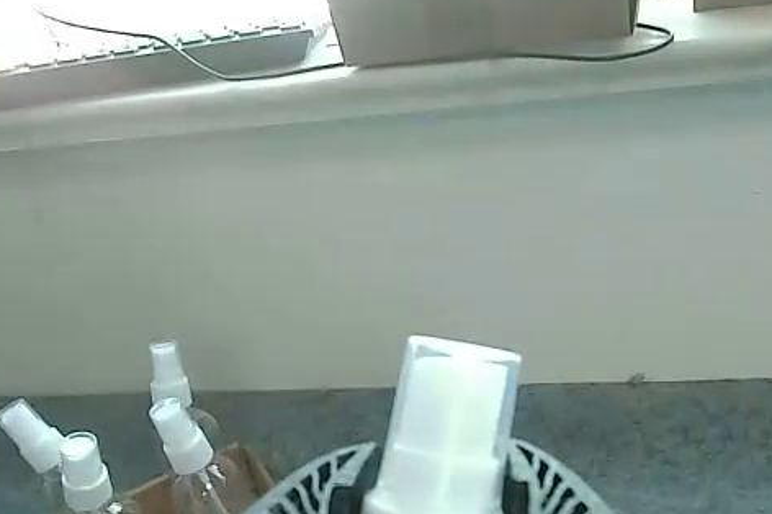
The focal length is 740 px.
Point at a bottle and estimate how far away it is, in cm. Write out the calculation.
Location: (33, 436)
Edges: (15, 402), (63, 496)
Apparent size = sqrt((63 - 15)**2 + (496 - 402)**2) = 106 px
Physical size ~ 6.1 cm
Distance from the camera = focal length * physical size / apparent size = 740 * 6.1 / 106 = 42.6 cm
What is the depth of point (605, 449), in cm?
52.0
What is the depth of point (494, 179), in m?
0.512
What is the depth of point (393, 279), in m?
0.569
